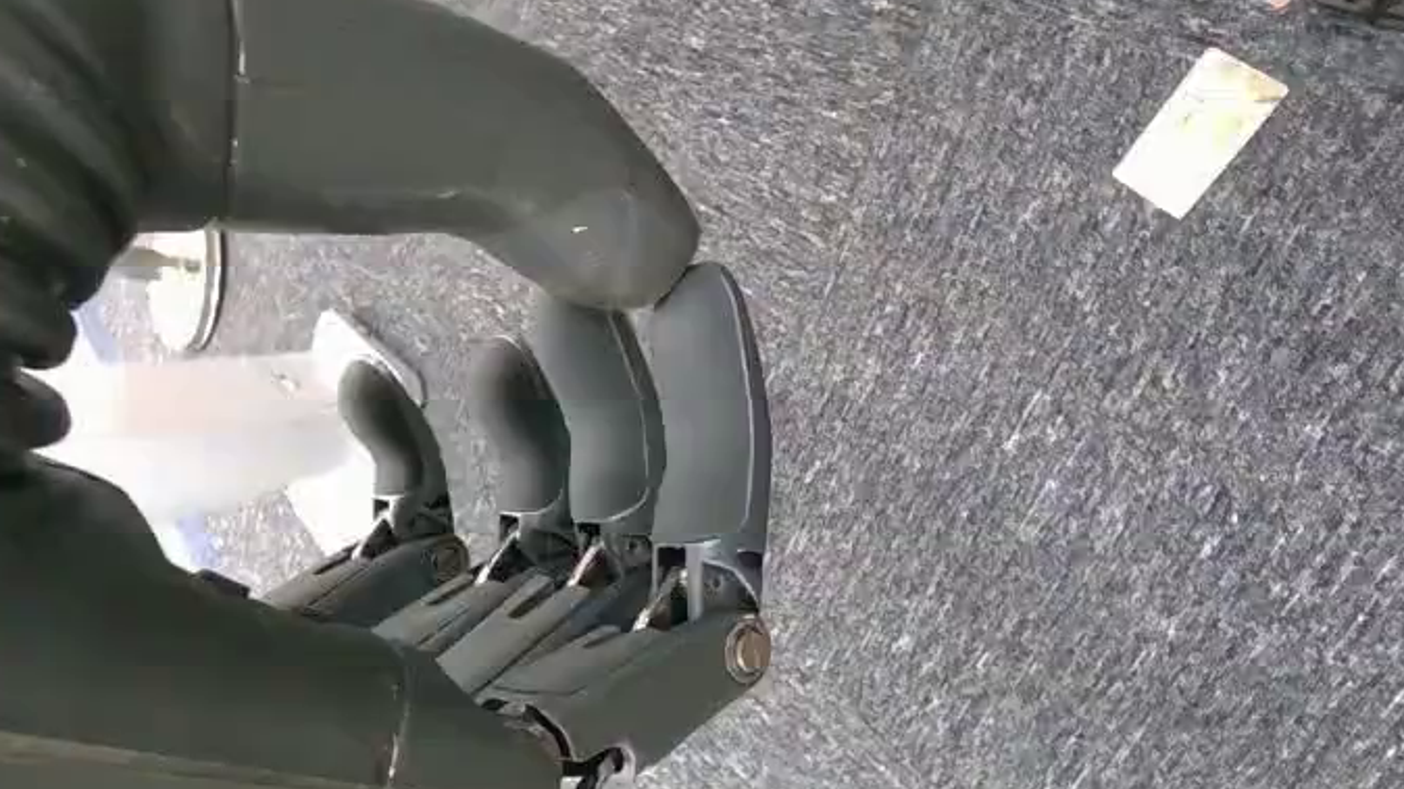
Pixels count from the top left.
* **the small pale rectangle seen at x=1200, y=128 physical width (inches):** 2.1
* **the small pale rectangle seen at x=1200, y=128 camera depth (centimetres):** 54.7
